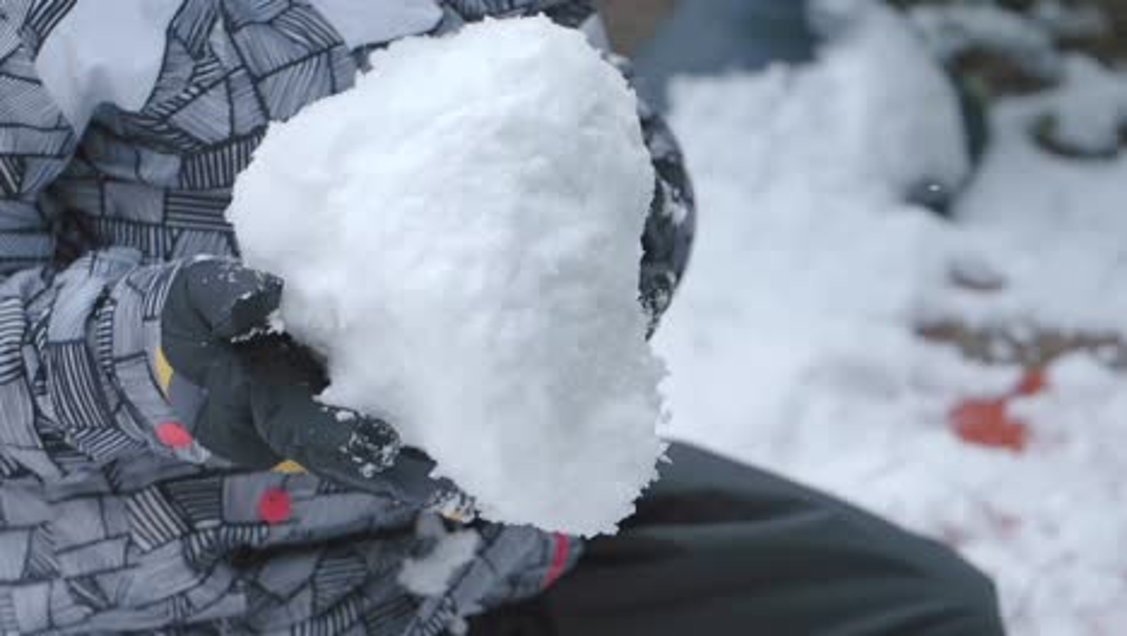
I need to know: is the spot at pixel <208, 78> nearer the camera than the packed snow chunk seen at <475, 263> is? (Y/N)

N.

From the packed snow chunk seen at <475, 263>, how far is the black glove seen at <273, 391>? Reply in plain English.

Straight-line distance, the packed snow chunk seen at <475, 263> to the black glove seen at <273, 391>: 146mm.

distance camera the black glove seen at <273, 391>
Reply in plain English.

In this image, the depth of the black glove seen at <273, 391> is roughly 1094mm.

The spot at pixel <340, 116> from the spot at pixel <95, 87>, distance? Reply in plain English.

Measured in 3D, the distance from the spot at pixel <340, 116> to the spot at pixel <95, 87> is 215mm.

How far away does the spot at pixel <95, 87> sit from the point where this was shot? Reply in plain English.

From the look of it, the spot at pixel <95, 87> is 1236mm from the camera.

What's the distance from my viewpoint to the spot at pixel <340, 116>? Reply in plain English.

In this image, the depth of the spot at pixel <340, 116> is roughly 1093mm.

